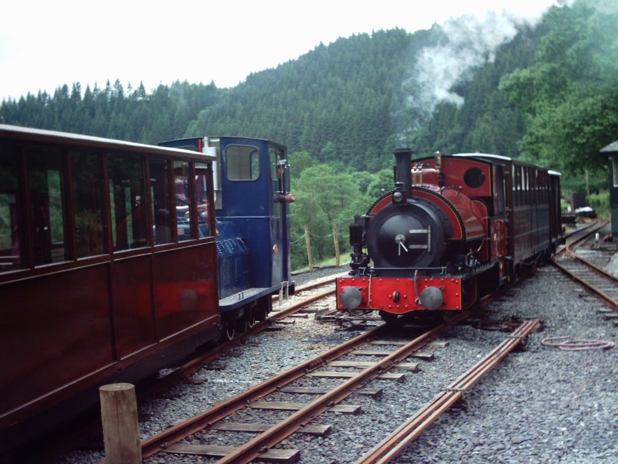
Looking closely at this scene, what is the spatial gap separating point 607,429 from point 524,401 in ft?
3.24

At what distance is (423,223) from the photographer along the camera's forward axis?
9.98 m

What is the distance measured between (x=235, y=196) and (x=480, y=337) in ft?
13.1

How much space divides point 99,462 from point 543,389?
4.35 m

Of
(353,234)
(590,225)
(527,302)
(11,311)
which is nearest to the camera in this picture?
(11,311)

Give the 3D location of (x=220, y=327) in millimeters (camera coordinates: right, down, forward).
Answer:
(-1062, 1144, 8430)

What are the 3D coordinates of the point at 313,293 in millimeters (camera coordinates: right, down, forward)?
(100, 1265, 14438)

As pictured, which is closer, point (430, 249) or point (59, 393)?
point (59, 393)

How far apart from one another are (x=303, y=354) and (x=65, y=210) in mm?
4310

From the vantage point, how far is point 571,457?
5117 millimetres

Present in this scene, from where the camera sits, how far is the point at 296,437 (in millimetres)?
5566

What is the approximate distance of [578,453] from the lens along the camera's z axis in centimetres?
520

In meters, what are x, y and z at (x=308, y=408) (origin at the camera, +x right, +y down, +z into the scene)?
(0.00, 1.52, 6.05)

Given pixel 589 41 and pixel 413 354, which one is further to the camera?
pixel 589 41

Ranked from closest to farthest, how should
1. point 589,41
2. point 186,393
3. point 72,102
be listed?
point 186,393, point 589,41, point 72,102

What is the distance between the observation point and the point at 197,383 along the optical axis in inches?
294

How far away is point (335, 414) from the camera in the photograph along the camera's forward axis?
6.20 metres

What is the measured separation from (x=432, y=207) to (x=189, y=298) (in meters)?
4.23

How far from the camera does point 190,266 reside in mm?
7512

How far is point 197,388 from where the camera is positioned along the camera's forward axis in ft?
24.0

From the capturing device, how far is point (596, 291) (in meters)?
13.3

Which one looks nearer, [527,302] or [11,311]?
[11,311]

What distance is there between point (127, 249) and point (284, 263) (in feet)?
16.8
